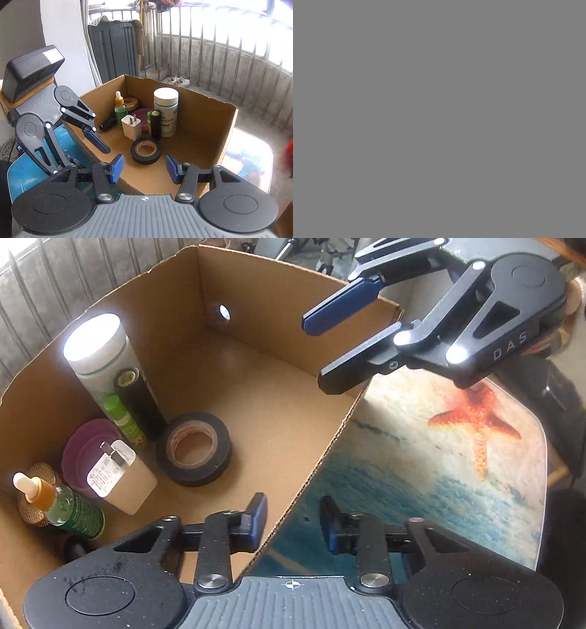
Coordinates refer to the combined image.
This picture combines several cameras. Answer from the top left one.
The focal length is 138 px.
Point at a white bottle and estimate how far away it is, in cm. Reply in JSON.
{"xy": [166, 111], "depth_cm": 30.7}
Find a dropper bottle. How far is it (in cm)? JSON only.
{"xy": [120, 110], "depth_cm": 37.3}
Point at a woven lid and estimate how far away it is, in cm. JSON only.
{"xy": [131, 103], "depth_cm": 40.2}
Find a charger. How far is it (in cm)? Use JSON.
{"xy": [131, 127], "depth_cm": 33.0}
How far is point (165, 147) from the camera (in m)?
0.329
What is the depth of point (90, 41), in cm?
83.8
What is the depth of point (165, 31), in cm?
150.5
